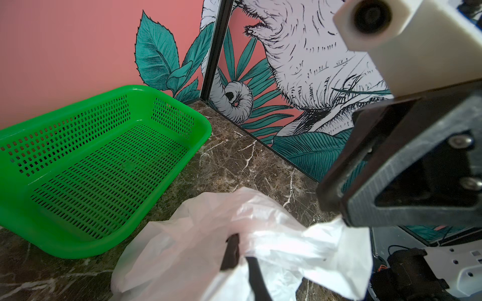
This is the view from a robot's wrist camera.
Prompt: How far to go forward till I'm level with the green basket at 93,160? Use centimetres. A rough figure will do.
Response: ~27 cm

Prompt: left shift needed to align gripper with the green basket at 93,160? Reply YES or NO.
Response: YES

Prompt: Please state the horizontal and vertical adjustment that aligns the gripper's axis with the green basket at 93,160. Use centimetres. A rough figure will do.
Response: left by 33 cm, down by 12 cm

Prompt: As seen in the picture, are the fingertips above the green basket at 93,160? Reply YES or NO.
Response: NO

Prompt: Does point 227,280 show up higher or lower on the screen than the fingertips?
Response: lower

